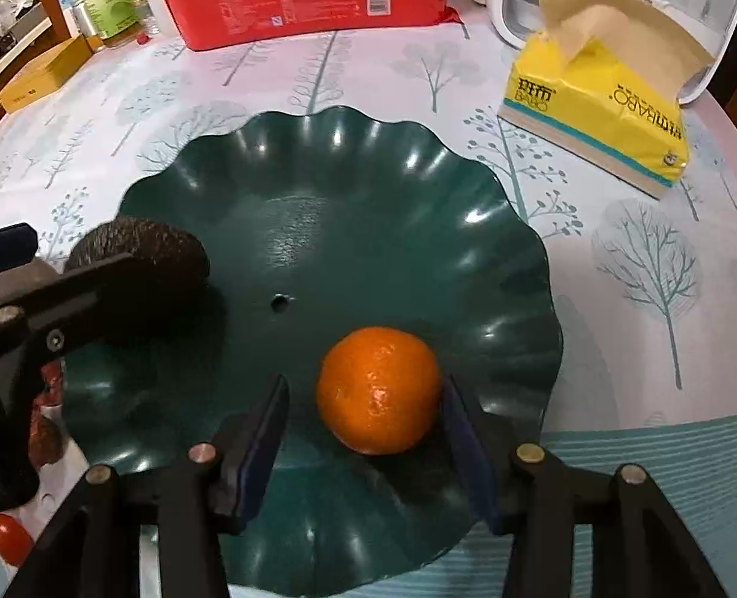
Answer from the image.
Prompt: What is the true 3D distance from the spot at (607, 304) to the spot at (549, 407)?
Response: Approximately 68 millimetres.

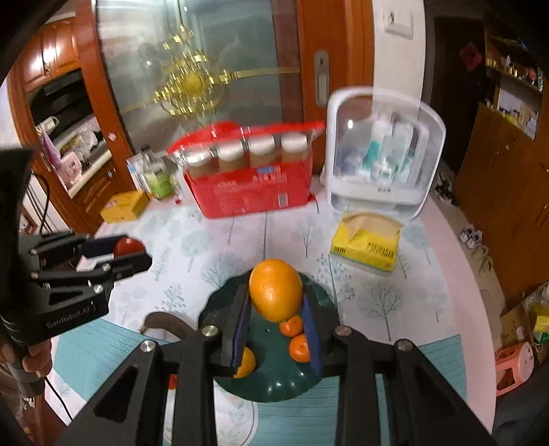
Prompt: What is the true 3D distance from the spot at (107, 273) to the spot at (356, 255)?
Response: Approximately 383 millimetres.

